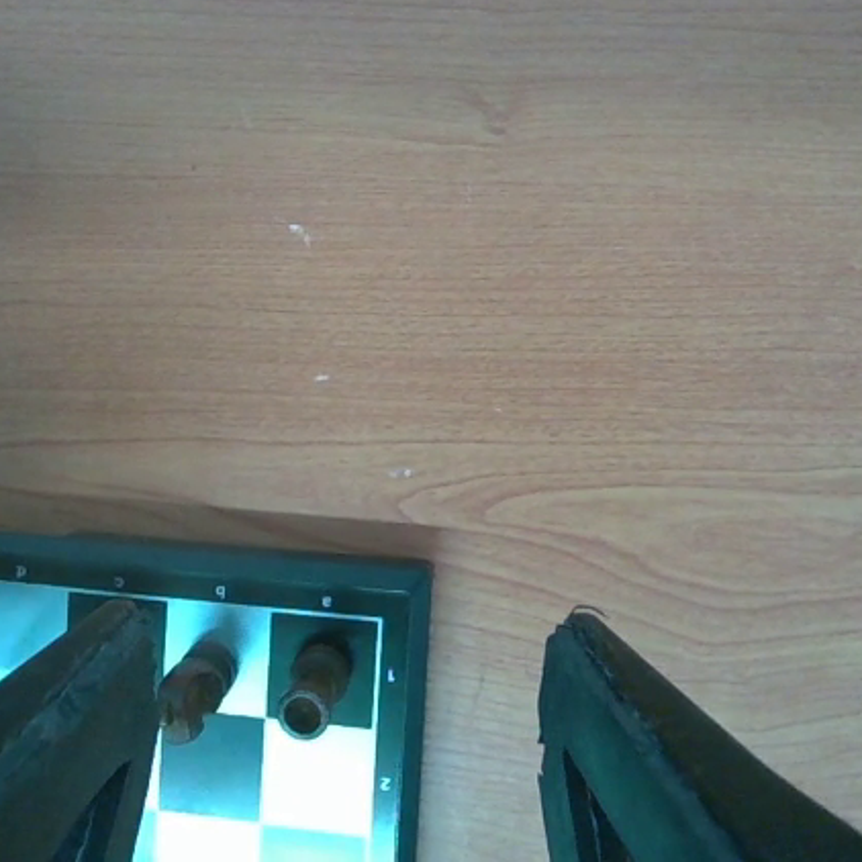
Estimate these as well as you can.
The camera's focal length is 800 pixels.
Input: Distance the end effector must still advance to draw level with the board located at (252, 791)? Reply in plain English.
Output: 3.4 inches or so.
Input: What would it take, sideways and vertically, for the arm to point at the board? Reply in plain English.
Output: 1.2 inches to the left and 5.6 inches down in the gripper's frame.
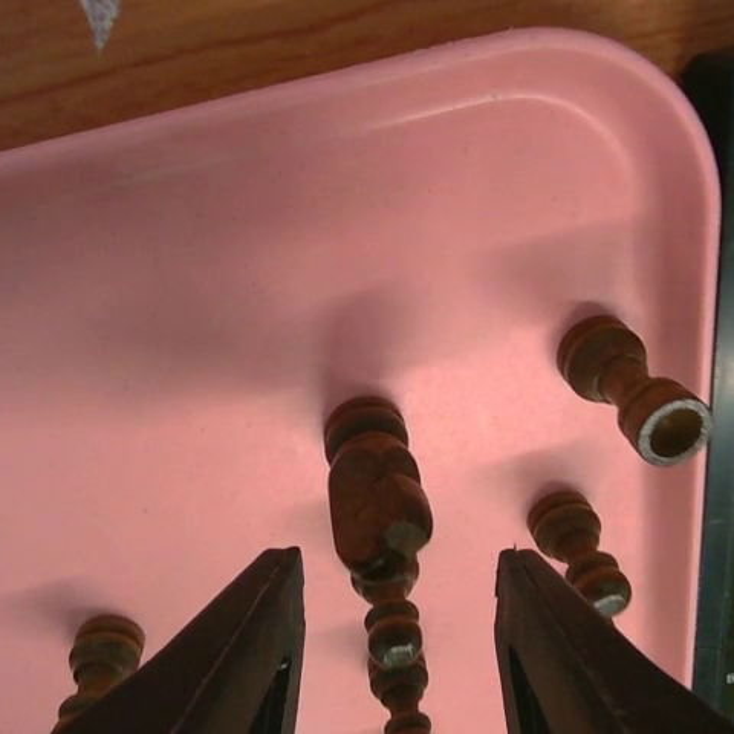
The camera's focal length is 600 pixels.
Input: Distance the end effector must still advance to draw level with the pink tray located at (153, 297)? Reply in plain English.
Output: 1.1 inches or so.
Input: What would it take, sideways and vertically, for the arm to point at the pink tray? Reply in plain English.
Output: 1.7 inches to the left and 1.5 inches up in the gripper's frame.
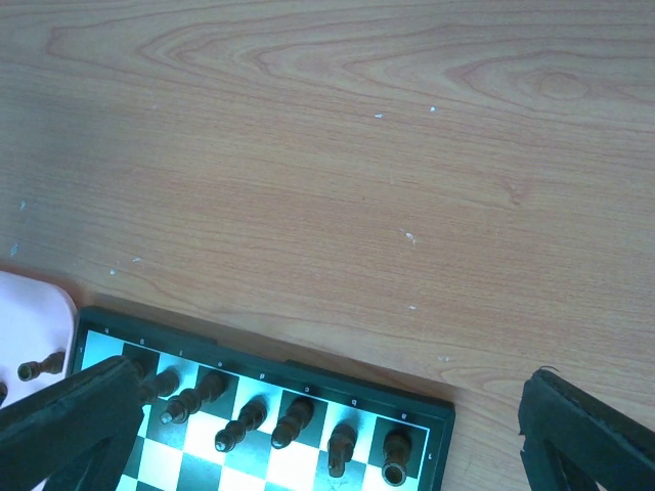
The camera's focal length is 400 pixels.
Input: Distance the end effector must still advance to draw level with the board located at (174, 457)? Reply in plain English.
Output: 4.5 inches or so.
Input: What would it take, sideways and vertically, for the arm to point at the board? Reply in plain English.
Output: 4.4 inches to the left and 7.3 inches down in the gripper's frame.
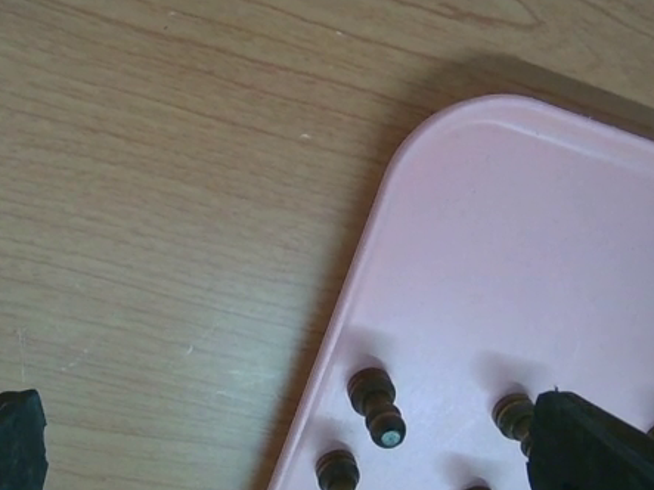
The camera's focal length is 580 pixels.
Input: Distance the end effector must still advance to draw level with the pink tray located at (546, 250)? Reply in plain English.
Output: 3.9 inches or so.
